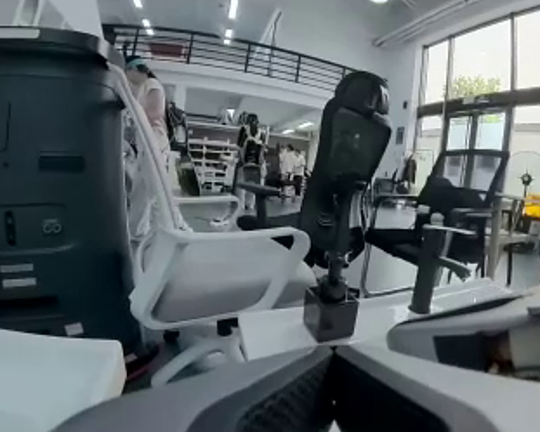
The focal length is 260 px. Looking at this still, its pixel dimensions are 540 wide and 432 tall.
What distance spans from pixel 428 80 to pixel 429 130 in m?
1.162

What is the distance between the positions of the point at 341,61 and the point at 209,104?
3.099m

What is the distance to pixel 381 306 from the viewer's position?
471 millimetres

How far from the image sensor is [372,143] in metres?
1.011

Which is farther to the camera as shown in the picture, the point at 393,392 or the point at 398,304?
the point at 398,304

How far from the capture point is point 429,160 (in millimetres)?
4463

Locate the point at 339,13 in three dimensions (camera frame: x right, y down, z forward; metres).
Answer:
(1.339, -4.466, 4.689)

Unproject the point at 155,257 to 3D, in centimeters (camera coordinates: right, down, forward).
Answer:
(-24.0, 8.6, 53.9)

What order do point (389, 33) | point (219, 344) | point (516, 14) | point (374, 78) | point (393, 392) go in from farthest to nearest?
point (389, 33), point (516, 14), point (374, 78), point (219, 344), point (393, 392)

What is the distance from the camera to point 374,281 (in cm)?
146.4

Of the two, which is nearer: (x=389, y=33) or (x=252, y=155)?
(x=252, y=155)

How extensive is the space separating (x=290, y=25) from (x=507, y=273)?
5827mm

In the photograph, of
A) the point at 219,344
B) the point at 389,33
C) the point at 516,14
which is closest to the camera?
the point at 219,344

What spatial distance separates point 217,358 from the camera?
35.99 inches

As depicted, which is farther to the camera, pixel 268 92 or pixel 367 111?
pixel 268 92

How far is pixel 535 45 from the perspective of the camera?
2316 mm

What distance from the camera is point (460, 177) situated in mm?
1138

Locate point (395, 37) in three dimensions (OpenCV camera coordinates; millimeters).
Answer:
(2538, -3902, 4509)

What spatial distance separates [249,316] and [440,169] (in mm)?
1395

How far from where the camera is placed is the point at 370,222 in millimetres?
1300

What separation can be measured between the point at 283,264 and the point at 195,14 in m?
6.168

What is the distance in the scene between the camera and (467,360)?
0.331 feet

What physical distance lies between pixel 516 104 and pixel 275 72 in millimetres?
4663
